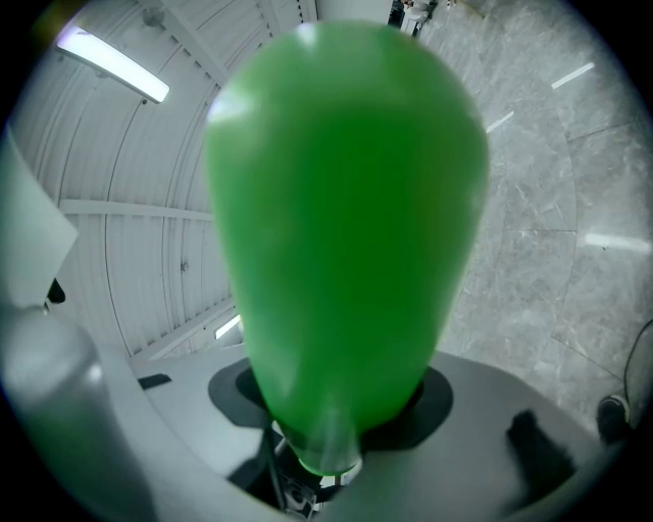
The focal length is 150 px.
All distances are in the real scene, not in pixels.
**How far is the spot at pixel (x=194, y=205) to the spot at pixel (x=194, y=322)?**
1953 millimeters

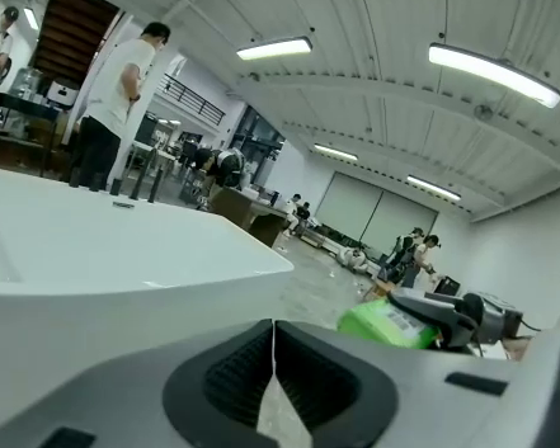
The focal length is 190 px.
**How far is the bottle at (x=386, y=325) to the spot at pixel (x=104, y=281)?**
509 millimeters

